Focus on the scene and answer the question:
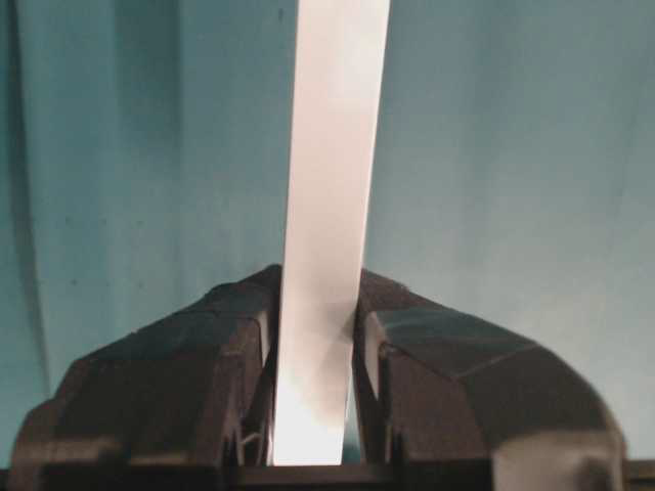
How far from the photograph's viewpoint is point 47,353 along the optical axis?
1.309ft

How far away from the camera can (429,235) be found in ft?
1.250

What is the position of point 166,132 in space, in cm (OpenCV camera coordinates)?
(-8.3, -6.0, 36.1)

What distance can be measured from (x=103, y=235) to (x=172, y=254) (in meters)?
0.041

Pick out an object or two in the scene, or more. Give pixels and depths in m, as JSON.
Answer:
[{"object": "board", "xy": [334, 152], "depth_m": 0.120}]

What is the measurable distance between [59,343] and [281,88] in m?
0.205

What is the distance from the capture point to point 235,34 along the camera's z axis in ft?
1.137

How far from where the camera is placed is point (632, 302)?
0.394 meters

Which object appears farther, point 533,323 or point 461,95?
point 533,323

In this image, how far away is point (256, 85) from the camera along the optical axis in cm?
35.5

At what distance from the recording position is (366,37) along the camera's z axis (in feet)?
0.371

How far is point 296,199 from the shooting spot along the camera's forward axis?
122 mm

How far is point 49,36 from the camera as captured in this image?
13.60 inches

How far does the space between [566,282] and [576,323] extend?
2.8 centimetres

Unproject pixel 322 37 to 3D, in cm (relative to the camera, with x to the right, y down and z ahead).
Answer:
(0.1, -3.6, 11.3)

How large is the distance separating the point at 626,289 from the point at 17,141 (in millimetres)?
365
